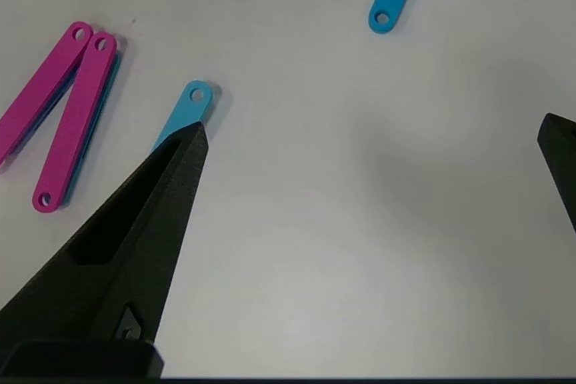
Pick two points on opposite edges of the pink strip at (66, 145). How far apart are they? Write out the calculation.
True span ≈ 12.8 cm
Edge pixels: (43, 212), (107, 33)
Span in pixels = √((107 - 43)² + (212 - 33)²) = 190 px
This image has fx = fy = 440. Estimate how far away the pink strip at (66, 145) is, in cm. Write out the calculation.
Distance from the camera = focal length × true span / span in pixels = 440 × 12.8 / 190 = 29.6 cm
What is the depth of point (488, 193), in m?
0.260
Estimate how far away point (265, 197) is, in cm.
27.9
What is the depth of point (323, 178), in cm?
27.5
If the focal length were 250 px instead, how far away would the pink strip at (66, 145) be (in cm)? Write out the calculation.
Distance from the camera = focal length × true span / span in pixels = 250 × 12.8 / 190 = 16.8 cm
